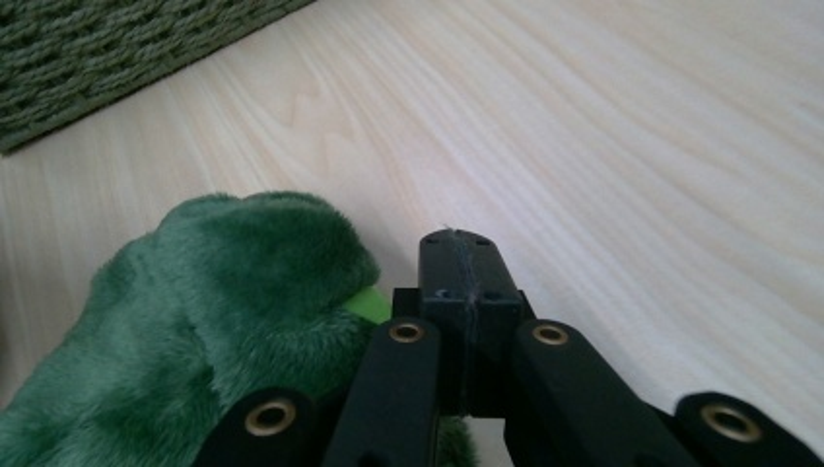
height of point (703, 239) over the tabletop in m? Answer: about 0.000 metres
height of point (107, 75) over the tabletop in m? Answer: about 0.018 metres
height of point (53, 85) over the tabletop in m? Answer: about 0.025 metres
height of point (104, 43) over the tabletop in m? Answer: about 0.033 metres
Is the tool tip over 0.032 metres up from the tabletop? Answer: yep
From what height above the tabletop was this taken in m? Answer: about 0.161 metres
